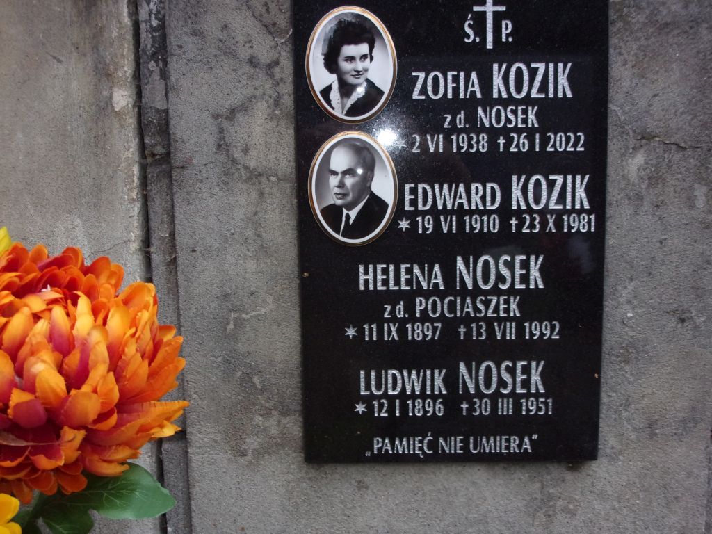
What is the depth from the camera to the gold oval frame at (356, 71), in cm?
76.3
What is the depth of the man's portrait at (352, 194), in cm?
77.9
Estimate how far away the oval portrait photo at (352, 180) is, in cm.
77.9
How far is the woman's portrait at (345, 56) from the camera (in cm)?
76.3
